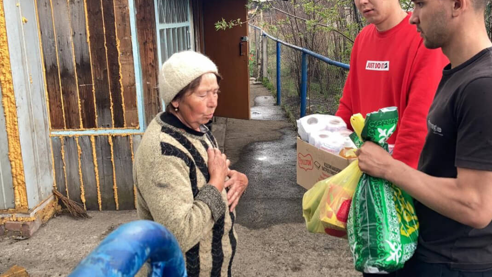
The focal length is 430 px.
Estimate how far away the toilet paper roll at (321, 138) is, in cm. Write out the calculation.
Endpoints: (309, 135), (331, 135)
Actual span ≈ 11.1 cm
Span in the image = 331 − 309 = 22 px
Depth = focal length × actual span ÷ span in the image = 430 × 11.1 ÷ 22 = 217.0 cm
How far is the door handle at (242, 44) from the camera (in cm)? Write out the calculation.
Endpoints: (244, 36), (242, 55)
Actual span ≈ 32.8 cm
Span in the image = √((244 − 242)² + (55 − 36)²) = 19 px
Depth = focal length × actual span ÷ span in the image = 430 × 32.8 ÷ 19 = 742.3 cm
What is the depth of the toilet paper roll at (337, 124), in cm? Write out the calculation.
Endpoints: (327, 126), (346, 126)
Actual span ≈ 10.3 cm
Span in the image = 346 − 327 = 19 px
Depth = focal length × actual span ÷ span in the image = 430 × 10.3 ÷ 19 = 233.1 cm
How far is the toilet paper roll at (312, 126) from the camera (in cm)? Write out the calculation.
Endpoints: (302, 139), (331, 115)
Actual span ≈ 20.4 cm
Span in the image = √((331 − 302)² + (139 − 115)²) = 38 px
Depth = focal length × actual span ÷ span in the image = 430 × 20.4 ÷ 38 = 230.8 cm
